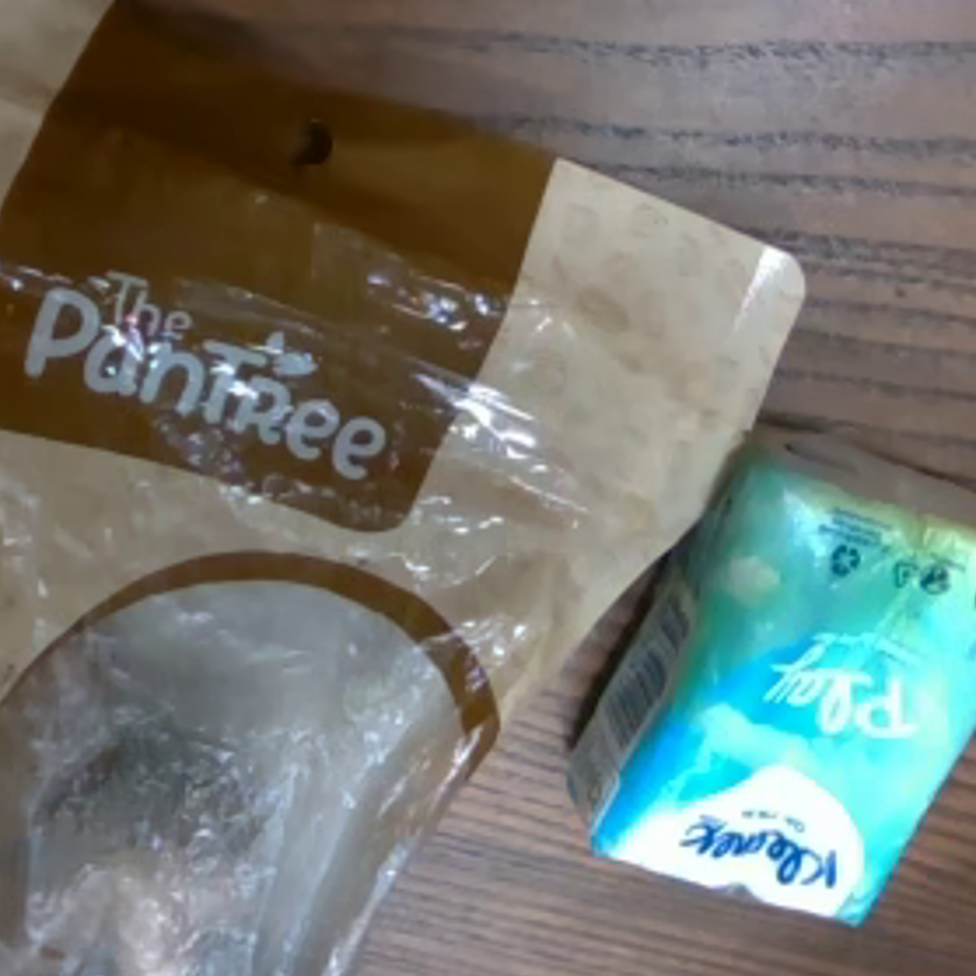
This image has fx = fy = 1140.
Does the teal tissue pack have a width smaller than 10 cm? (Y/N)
Y
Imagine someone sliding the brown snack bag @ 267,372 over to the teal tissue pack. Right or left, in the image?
right
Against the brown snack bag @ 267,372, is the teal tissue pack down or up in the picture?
down
